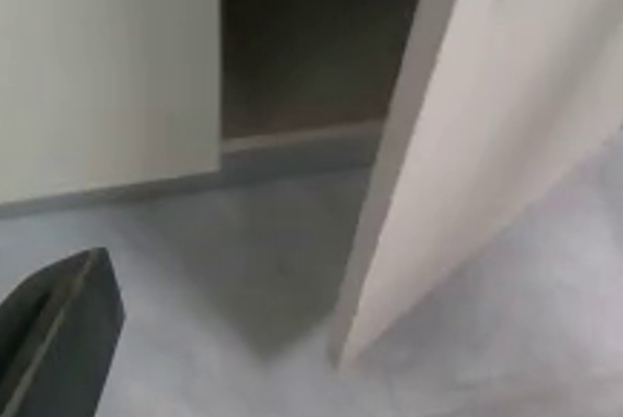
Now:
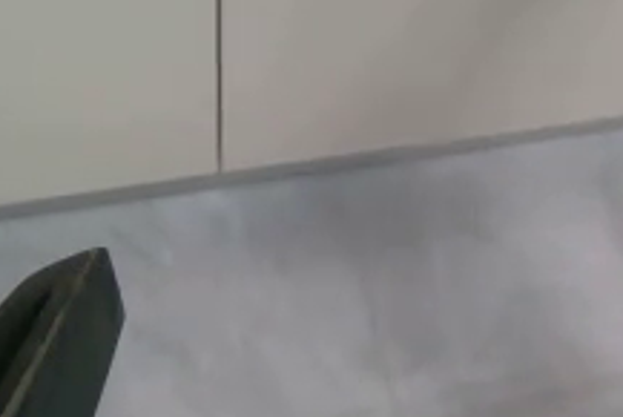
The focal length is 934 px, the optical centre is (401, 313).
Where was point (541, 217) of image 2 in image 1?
[542, 215]
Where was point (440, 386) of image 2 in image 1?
[442, 384]
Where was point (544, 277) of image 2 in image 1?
[545, 275]
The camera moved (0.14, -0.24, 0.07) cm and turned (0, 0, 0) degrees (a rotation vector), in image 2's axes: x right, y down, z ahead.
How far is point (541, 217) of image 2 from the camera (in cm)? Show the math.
In image 1: (542, 215)
Lens distortion: small
With the camera's turn undone = (542, 215) rotated by (0, 0, 0) degrees = (542, 215)
Shift in y = 215 − 217 = -2 px, too small to triangulate
Depth ≈ 101.4 cm
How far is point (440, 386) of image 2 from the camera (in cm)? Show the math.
In image 1: (442, 384)
Lens distortion: small
With the camera's turn undone = (442, 384) rotated by (0, 0, 0) degrees = (442, 384)
Shift in x = 442 − 440 = 2 px, too small to triangulate
Depth ≈ 91.3 cm
